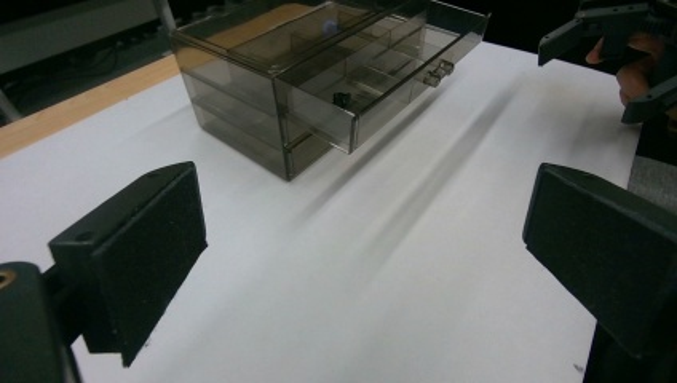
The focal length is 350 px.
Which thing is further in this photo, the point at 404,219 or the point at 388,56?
the point at 388,56

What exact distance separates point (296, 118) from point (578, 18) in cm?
26.2

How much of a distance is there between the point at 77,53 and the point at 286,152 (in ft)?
7.36

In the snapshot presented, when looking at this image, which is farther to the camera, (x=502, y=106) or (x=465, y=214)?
(x=502, y=106)

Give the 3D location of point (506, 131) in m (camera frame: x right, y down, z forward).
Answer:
(0.180, -0.063, 0.365)

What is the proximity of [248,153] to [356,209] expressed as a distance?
0.12 m

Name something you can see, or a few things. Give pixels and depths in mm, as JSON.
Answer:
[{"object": "small handle", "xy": [435, 74], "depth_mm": 281}, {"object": "box", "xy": [320, 72], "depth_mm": 278}]

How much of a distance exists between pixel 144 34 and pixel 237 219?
2.40 metres

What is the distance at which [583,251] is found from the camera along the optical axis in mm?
76

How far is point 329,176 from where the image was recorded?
32.2cm

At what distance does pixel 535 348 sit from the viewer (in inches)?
8.39

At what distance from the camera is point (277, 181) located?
1.042 feet

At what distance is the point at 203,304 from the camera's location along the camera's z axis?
0.23 m

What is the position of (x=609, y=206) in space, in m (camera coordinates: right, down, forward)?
(0.055, 0.003, 0.069)

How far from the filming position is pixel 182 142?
0.36 metres

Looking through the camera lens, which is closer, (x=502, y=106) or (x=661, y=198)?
(x=502, y=106)

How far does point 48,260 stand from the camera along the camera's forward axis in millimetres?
259

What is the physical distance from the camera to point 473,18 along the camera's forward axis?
0.34m
